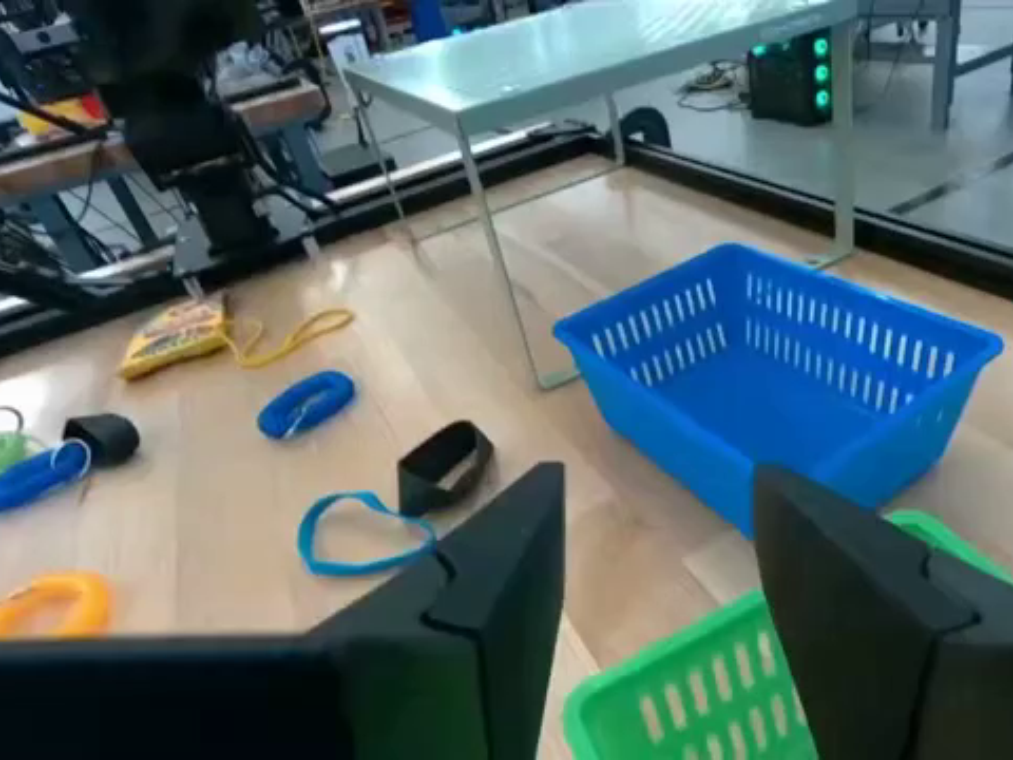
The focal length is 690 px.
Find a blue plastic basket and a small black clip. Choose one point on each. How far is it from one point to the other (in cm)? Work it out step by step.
Blue plastic basket: pixel (754, 362), depth: about 35.9 cm
Small black clip: pixel (459, 442), depth: about 33.2 cm
Difference across the image: about 15.4 cm
Depth difference = 35.9 - 33.2 = 2.7 cm
Straight-line distance = sqrt(difference across the image^2 + depth difference^2) = sqrt(15.4^2 + 2.7^2) = 15.6 cm
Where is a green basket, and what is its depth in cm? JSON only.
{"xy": [697, 699], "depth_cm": 17.8}
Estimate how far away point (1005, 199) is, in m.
2.375
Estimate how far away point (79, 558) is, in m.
0.336
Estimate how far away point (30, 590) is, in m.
0.316
